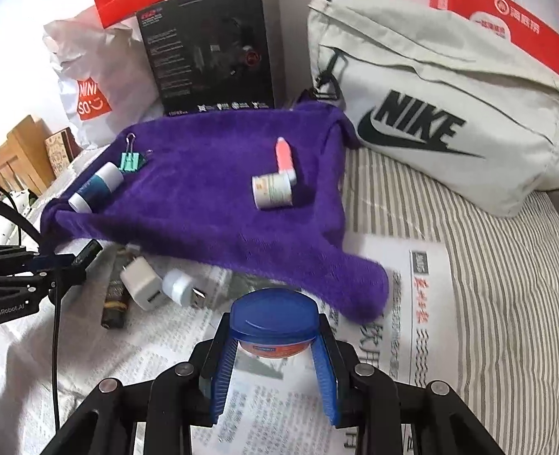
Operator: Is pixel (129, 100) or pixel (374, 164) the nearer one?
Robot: Pixel (374, 164)
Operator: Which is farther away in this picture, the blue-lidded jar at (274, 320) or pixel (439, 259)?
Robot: Pixel (439, 259)
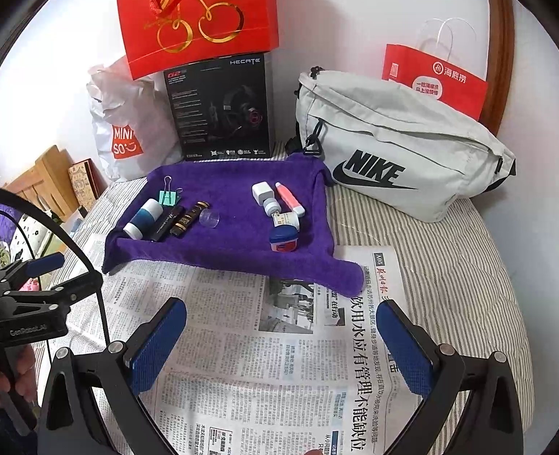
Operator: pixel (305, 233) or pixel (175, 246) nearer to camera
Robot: Pixel (175, 246)
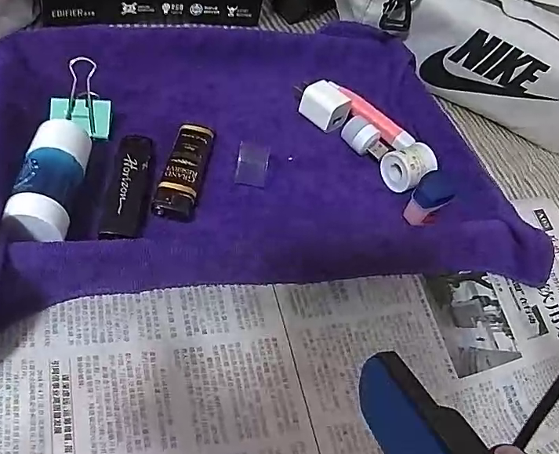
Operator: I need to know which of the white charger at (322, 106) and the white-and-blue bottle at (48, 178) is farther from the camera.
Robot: The white charger
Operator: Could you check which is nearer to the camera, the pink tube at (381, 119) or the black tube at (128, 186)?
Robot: The black tube
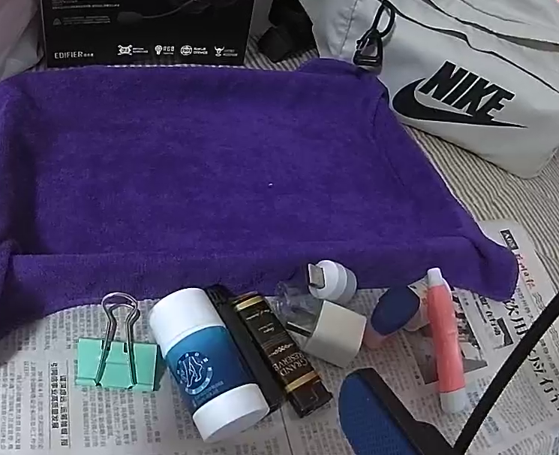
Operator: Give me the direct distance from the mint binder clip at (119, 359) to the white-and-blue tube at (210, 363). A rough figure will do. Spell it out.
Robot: Five centimetres
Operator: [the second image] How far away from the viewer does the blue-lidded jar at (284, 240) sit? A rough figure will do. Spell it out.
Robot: Twenty-seven centimetres
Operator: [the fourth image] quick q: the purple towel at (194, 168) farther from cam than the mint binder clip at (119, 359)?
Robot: Yes
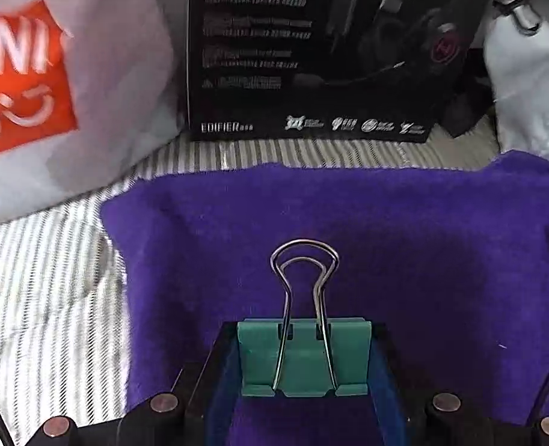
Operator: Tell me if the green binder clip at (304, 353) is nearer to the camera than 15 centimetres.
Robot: Yes
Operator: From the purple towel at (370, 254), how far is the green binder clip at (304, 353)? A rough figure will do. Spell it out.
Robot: Thirteen centimetres
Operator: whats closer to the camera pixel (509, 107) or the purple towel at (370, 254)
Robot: The purple towel at (370, 254)
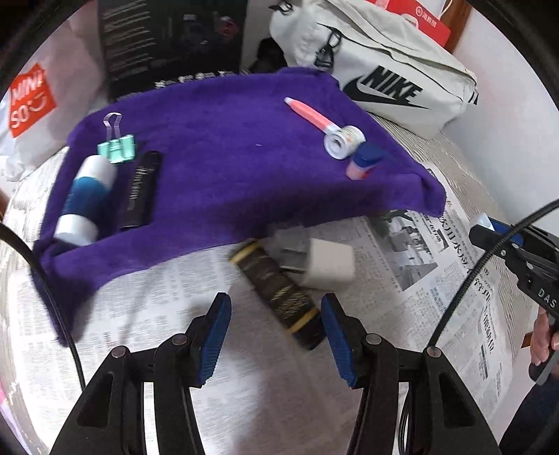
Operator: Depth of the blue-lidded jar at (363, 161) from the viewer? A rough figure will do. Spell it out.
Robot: Sixteen centimetres
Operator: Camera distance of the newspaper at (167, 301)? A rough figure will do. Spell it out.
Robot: Twelve centimetres
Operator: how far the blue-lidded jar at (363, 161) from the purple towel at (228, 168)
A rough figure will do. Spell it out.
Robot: Eleven centimetres
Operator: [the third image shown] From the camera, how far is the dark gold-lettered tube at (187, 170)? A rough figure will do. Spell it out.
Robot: Twenty-nine centimetres
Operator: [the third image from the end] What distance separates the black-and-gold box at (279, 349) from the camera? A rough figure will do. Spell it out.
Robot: Twenty-five centimetres
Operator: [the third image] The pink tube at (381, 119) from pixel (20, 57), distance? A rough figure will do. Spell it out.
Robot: Twenty-eight centimetres
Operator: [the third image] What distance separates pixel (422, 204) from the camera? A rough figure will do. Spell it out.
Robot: Thirty centimetres
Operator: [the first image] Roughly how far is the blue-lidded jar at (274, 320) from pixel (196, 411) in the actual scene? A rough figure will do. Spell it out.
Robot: Five centimetres
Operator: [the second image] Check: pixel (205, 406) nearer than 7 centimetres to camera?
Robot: No
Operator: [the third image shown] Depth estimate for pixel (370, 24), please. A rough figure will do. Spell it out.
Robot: Forty-one centimetres
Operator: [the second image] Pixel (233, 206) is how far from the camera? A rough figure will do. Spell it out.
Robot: Thirty-six centimetres
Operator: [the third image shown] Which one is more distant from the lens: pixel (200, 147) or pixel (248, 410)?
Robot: Pixel (200, 147)
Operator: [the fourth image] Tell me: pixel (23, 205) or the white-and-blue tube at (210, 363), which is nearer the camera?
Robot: The white-and-blue tube at (210, 363)
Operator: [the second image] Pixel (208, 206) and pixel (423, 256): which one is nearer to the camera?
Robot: Pixel (423, 256)
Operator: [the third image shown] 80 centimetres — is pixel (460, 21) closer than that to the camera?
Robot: Yes
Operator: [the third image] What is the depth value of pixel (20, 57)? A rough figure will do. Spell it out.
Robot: Thirty centimetres
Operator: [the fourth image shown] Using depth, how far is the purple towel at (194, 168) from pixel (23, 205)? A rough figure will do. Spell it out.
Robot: Thirteen centimetres
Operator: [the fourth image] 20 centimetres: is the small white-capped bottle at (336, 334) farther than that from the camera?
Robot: Yes
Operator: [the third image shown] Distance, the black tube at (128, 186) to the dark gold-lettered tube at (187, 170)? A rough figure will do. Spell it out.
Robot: Four centimetres
